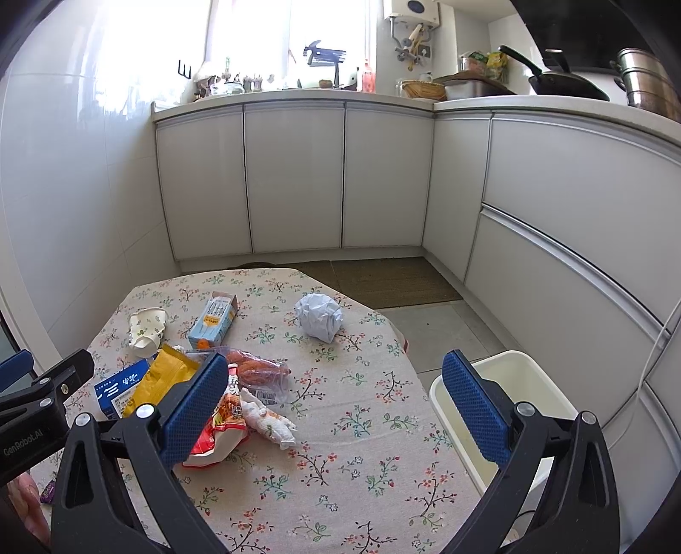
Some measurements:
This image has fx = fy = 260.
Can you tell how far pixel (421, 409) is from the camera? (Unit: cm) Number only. 29.8
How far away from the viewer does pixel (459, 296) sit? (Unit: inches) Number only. 39.2
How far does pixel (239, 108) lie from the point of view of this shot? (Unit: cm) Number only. 80.4
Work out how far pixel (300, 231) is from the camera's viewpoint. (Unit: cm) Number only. 111.0
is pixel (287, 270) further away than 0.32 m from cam Yes
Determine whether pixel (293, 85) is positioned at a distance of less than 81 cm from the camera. No
